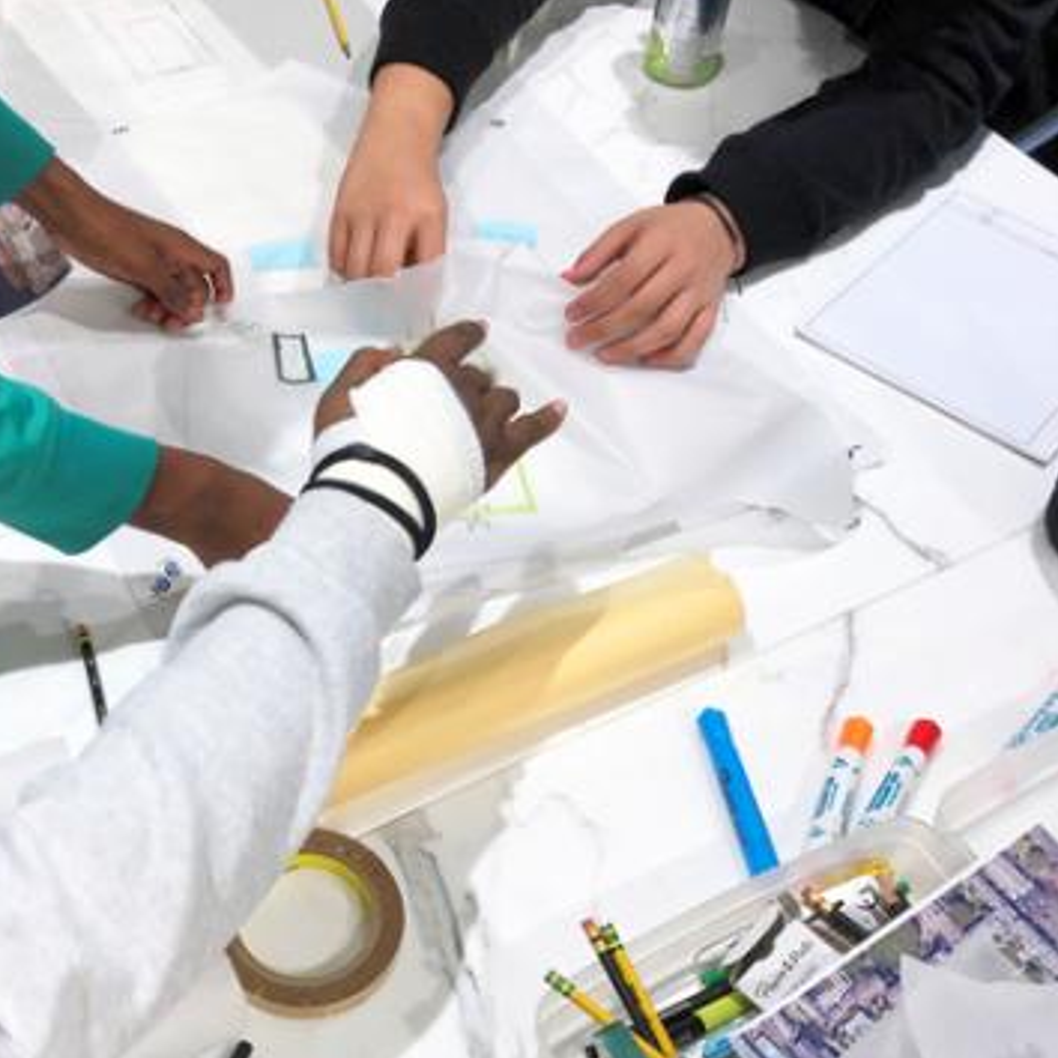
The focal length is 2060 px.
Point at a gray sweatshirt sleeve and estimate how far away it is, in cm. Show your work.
Pixel: (180, 796)
Edge pixels: (7, 1053), (378, 515)
Size in the image = √((378 - 7)² + (1053 - 515)²) = 654 px
Real size ≈ 33.7 cm
Depth = focal length × real size / size in the image = 2060 × 33.7 / 654 = 106.1 cm
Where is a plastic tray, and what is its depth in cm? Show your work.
Pixel: (736, 916)
Edge pixels: (539, 1023), (954, 835)
Size in the image = √((954 - 539)² + (1023 - 835)²) = 456 px
Real size ≈ 28.3 cm
Depth = focal length × real size / size in the image = 2060 × 28.3 / 456 = 127.8 cm
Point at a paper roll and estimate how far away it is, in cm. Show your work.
Pixel: (527, 685)
Edge pixels: (324, 817), (730, 581)
Size in the image = √((730 - 324)² + (817 - 581)²) = 470 px
Real size ≈ 31.3 cm
Depth = focal length × real size / size in the image = 2060 × 31.3 / 470 = 137.2 cm
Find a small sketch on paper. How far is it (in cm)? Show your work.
Pixel: (130, 43)
Edge pixels: (7, 10), (252, 73)
Size in the image = √((252 - 7)² + (73 - 10)²) = 253 px
Real size ≈ 22.6 cm
Depth = focal length × real size / size in the image = 2060 × 22.6 / 253 = 184.0 cm
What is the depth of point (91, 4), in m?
1.877
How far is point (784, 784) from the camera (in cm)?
136.4
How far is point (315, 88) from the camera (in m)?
1.809
